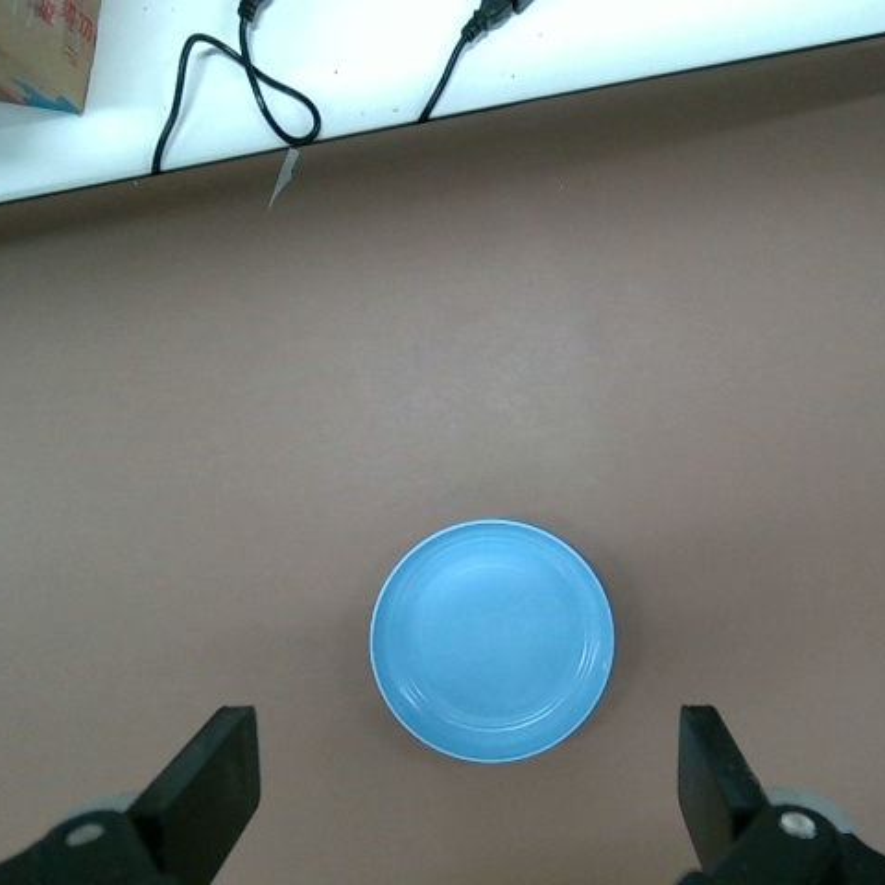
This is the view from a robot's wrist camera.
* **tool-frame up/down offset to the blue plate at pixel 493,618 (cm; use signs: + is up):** -11.6
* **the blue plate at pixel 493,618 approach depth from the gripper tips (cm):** 42.6
